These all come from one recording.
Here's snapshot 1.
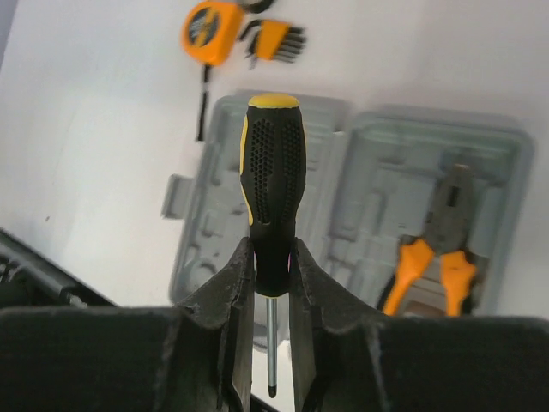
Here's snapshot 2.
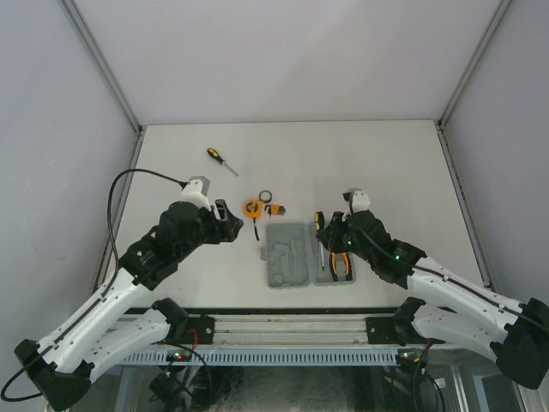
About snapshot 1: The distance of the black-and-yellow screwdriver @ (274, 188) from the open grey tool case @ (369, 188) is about 0.151 meters.
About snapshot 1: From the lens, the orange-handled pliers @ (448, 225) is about 0.220 meters away.
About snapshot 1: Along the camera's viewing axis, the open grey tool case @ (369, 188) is 0.253 meters out.
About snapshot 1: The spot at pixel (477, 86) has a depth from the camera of 0.236 meters.
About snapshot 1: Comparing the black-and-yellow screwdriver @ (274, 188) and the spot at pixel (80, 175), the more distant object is the spot at pixel (80, 175).
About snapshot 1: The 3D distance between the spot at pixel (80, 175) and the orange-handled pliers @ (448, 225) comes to 0.423 meters.
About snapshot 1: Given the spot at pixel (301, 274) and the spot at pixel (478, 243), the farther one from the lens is the spot at pixel (478, 243).
